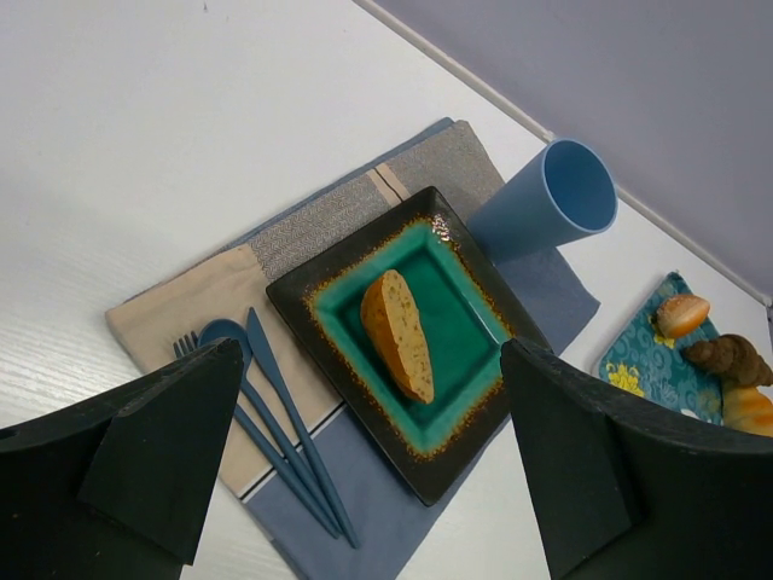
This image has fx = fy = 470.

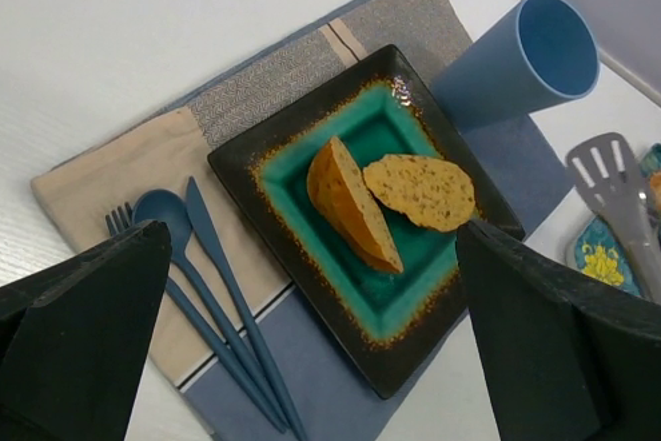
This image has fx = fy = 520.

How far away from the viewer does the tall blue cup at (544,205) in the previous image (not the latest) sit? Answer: 37.9 cm
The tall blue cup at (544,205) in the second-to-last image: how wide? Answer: 7.4 cm
